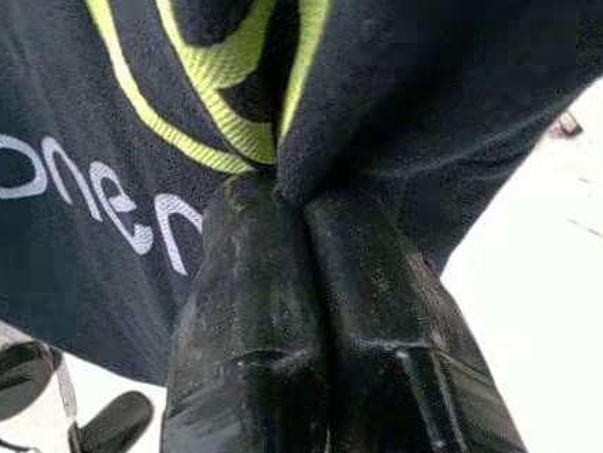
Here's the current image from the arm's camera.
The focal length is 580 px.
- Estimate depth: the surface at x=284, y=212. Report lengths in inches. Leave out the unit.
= 2.9
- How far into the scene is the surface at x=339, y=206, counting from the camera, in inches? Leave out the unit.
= 2.8
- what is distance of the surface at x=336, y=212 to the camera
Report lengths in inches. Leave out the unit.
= 2.8
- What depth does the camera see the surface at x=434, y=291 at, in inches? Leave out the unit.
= 2.6
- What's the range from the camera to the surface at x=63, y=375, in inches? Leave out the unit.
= 20.4
